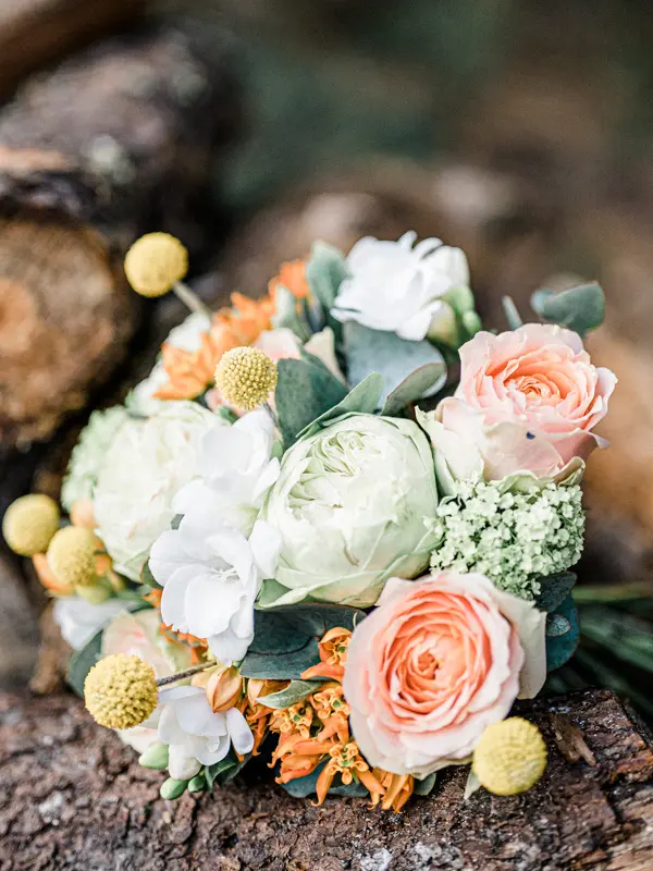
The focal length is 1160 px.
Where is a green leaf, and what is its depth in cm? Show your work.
Pixel: (293, 638)
Endpoints: (241, 670), (357, 608)
Apparent size = sqrt((357 - 241)^2 + (670 - 608)^2) = 132 px
Actual size ≈ 5.2 cm
Distance = focal length * actual size / apparent size = 1160 * 5.2 / 132 = 45.7 cm
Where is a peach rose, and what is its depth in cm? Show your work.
Pixel: (439, 670)
Endpoints: (360, 746), (513, 596)
Apparent size = sqrt((513 - 360)^2 + (746 - 596)^2) = 214 px
Actual size ≈ 7.7 cm
Distance = focal length * actual size / apparent size = 1160 * 7.7 / 214 = 41.7 cm
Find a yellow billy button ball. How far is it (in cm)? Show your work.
Pixel: (509, 757)
Endpoints: (492, 792), (527, 720)
Apparent size = sqrt((527 - 492)^2 + (792 - 720)^2) = 80 px
Actual size ≈ 2.7 cm
Distance = focal length * actual size / apparent size = 1160 * 2.7 / 80 = 39.1 cm
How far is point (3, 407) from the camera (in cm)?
61.5
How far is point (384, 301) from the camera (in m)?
0.508
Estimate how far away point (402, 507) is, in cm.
42.6
